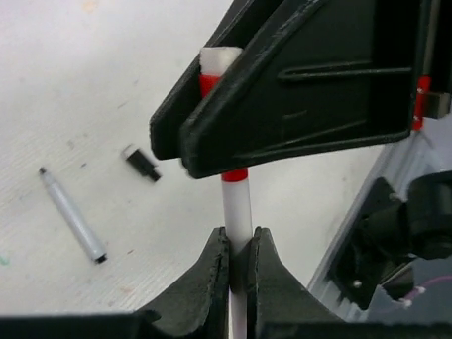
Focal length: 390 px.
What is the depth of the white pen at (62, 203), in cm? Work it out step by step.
Physical span ≈ 8.6 cm
Edge pixels: (39, 170), (103, 261)
Span in pixels = √((103 - 39)² + (261 - 170)²) = 111 px
Depth = focal length · physical span / span in pixels = 390 · 8.6 / 111 = 30.2 cm
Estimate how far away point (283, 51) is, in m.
0.108
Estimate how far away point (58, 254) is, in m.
0.291
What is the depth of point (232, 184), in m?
0.119
